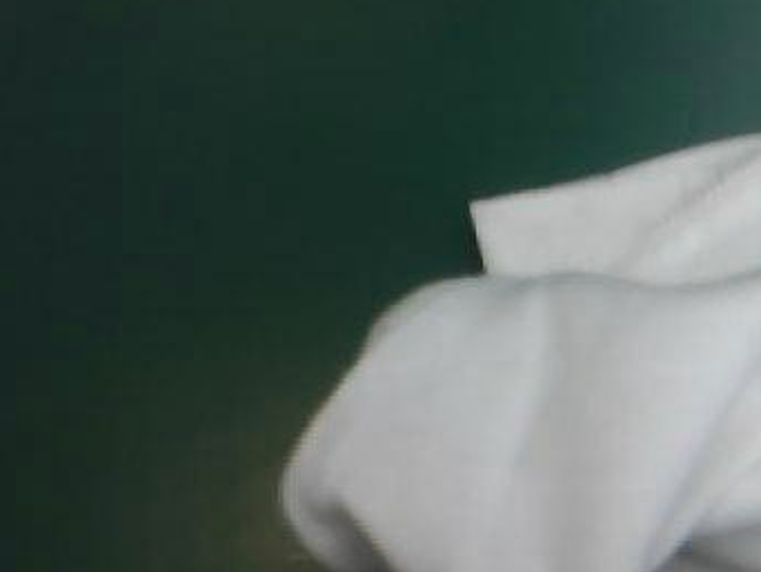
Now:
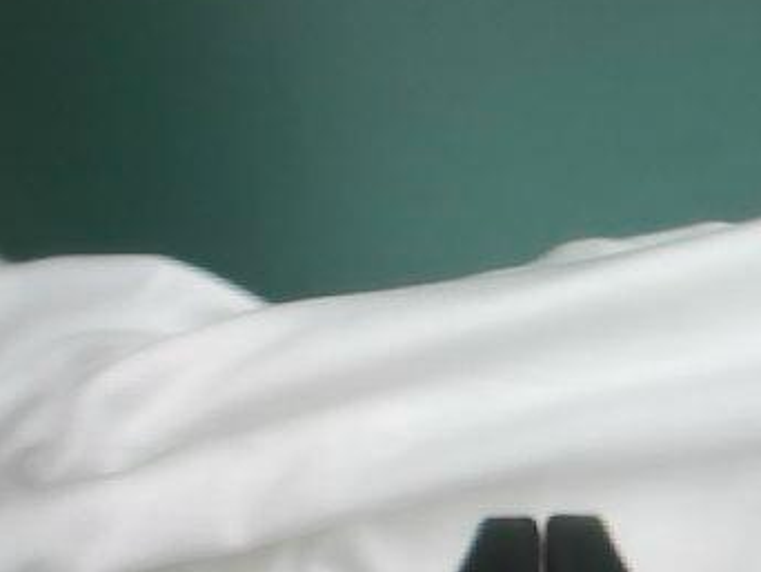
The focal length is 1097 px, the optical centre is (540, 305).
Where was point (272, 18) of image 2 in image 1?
out of view
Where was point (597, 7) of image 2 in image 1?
out of view
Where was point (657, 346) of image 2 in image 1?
out of view
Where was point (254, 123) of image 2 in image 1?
out of view
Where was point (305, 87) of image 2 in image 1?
out of view
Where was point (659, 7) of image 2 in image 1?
out of view
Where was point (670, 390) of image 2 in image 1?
out of view
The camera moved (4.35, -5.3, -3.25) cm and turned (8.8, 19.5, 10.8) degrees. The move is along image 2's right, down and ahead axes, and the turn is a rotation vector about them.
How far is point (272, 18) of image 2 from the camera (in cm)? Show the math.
Same point in image 1: out of view, so can't triangulate
Estimated depth ≈ 28.7 cm
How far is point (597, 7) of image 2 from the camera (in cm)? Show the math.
Same point in image 1: out of view, so can't triangulate
Estimated depth ≈ 29.8 cm
